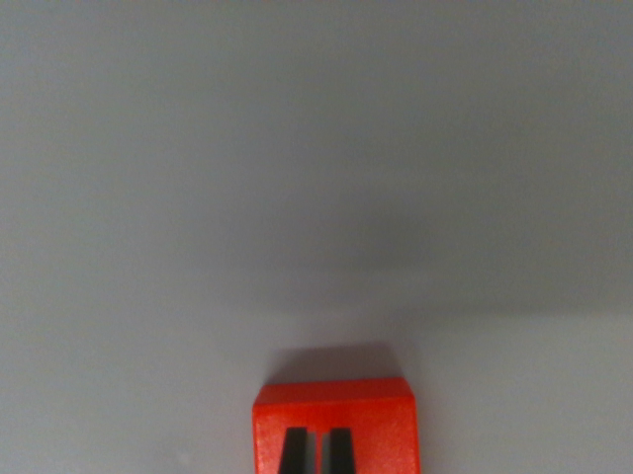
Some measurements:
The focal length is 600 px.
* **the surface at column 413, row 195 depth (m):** 0.18
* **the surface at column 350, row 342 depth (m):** 0.18
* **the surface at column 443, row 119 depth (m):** 0.18
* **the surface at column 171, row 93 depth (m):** 0.18
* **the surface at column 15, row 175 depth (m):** 0.18
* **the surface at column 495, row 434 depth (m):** 0.18
